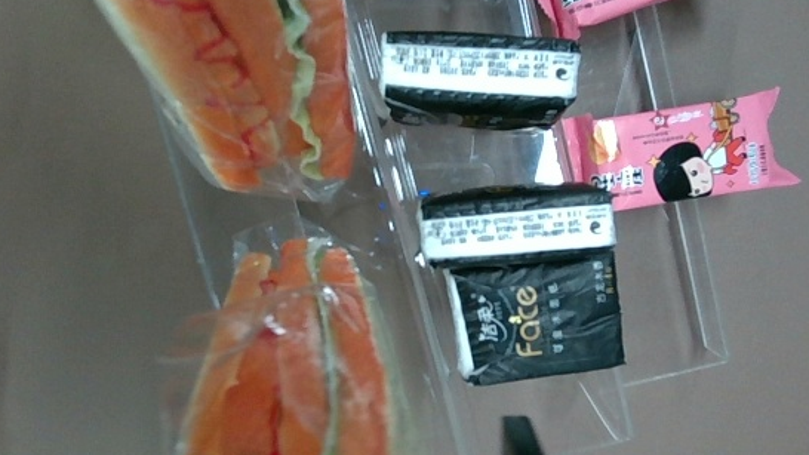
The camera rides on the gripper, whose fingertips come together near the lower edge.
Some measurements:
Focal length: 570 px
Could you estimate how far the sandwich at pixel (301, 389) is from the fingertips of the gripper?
3.1 cm
